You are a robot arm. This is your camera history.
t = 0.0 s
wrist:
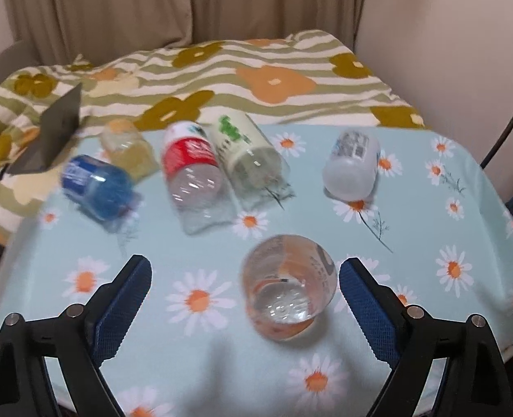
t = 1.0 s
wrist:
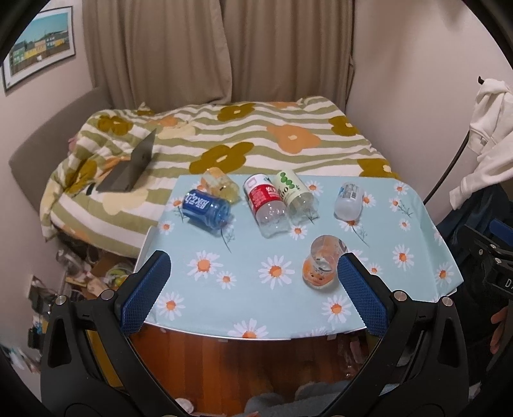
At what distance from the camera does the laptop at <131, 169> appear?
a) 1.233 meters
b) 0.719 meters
b
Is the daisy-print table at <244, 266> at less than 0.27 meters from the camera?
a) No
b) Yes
a
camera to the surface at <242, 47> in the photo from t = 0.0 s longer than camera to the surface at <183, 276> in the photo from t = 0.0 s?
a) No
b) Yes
b
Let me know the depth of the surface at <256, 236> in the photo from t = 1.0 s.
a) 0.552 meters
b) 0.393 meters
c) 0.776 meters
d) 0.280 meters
b
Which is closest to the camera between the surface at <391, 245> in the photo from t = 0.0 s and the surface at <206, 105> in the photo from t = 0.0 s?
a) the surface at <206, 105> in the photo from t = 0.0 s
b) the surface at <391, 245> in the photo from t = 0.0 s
b
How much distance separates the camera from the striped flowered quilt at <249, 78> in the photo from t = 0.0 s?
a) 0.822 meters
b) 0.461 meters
a
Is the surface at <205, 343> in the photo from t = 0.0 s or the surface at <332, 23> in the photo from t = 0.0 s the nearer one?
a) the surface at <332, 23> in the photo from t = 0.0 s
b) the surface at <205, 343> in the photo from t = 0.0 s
b
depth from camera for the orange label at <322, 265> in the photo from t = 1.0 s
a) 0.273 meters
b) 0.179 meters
a
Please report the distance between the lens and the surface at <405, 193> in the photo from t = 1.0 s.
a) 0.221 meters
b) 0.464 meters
b
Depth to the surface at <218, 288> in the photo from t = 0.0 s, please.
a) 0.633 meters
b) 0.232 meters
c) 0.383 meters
b
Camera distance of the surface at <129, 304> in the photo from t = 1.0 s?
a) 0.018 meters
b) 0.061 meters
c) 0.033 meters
b
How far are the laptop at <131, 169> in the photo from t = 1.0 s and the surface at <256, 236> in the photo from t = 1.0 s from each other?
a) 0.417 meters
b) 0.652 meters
b
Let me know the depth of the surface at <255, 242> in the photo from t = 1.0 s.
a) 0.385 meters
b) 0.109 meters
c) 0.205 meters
a
